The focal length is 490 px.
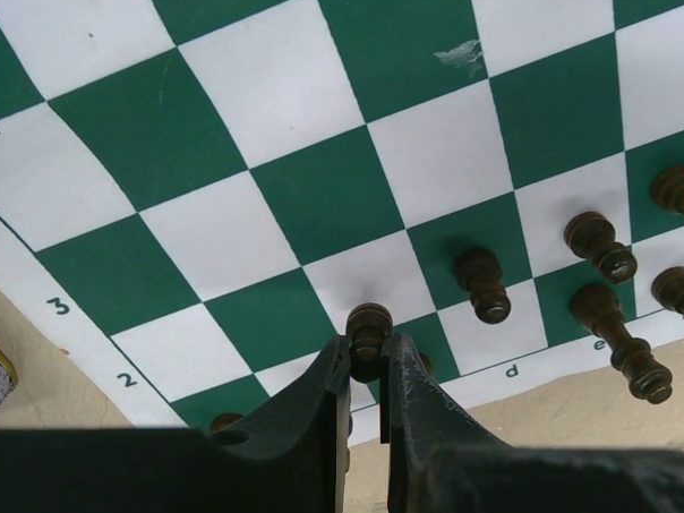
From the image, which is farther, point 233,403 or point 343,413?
point 233,403

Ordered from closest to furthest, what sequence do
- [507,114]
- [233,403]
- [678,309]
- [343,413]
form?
[343,413]
[507,114]
[678,309]
[233,403]

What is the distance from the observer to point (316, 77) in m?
0.134

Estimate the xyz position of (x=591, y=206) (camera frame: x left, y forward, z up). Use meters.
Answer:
(-0.084, 0.155, 0.017)

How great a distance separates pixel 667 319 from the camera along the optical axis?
181 millimetres

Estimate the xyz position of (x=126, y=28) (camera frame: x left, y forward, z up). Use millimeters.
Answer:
(53, 128, 57)

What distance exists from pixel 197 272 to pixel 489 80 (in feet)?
0.359

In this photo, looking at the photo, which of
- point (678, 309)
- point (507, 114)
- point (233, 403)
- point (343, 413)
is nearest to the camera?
point (343, 413)

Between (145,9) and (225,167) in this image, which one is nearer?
(145,9)

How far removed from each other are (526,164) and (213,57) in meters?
0.095

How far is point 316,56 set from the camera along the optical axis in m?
0.131

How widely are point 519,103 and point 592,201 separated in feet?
0.146

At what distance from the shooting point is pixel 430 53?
130mm

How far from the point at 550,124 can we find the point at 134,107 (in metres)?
0.118

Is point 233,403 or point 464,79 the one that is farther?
point 233,403

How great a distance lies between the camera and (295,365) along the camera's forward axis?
190mm

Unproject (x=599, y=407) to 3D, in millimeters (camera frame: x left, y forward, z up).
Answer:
(-119, 210, -70)

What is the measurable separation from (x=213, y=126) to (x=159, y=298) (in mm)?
65

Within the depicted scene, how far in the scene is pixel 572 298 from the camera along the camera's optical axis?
0.175 meters

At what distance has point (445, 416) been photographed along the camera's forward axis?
0.086m

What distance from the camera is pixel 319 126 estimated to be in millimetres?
141

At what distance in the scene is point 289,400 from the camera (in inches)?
3.74

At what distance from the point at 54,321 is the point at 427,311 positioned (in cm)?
12.8
